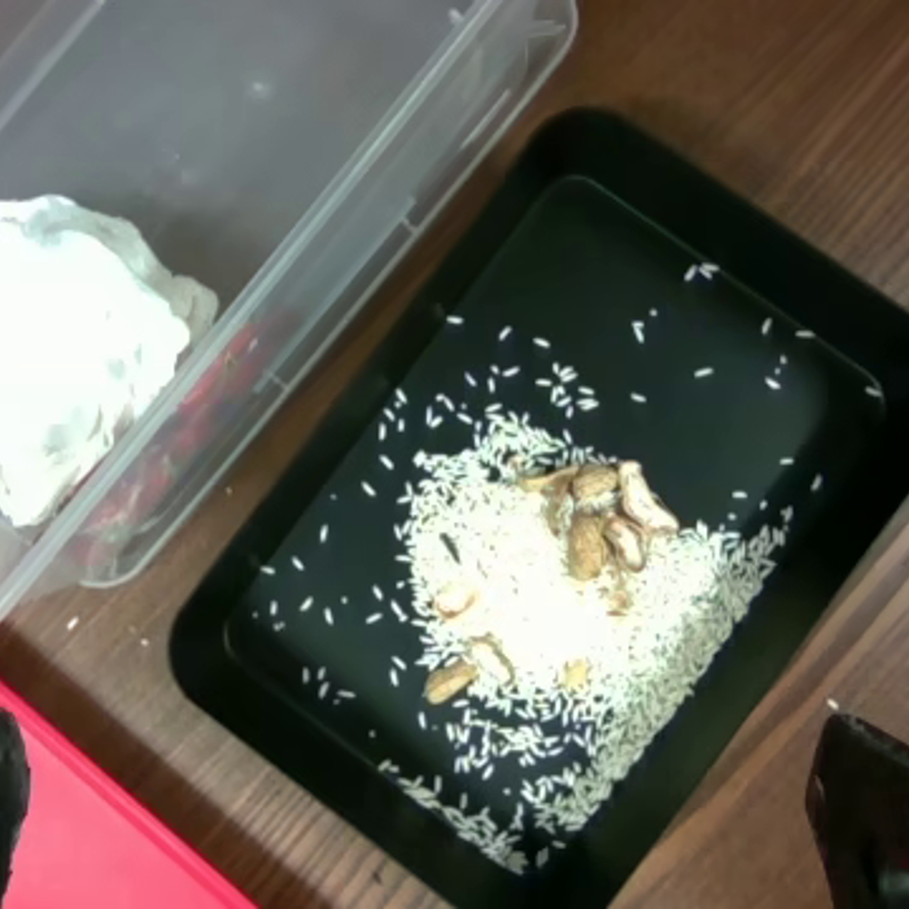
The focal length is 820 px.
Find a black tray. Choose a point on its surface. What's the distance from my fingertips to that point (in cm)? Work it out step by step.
Where the fingertips would meet: pixel (414, 753), depth ≈ 9.5 cm
Black tray: pixel (607, 215), depth ≈ 33.7 cm
Ahead = object depth − fingertip depth = 33.7 − 9.5 = 24.2 cm
Right of the fingertips ≈ 7.9 cm
Down from the fingertips ≈ -13.2 cm
Distance = √(ahead² + right² + down²) = √(24.2² + 7.9² + (-13.2)²) = 28.7 cm
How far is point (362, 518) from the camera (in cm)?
33.6
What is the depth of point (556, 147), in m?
0.321
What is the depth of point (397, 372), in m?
0.336
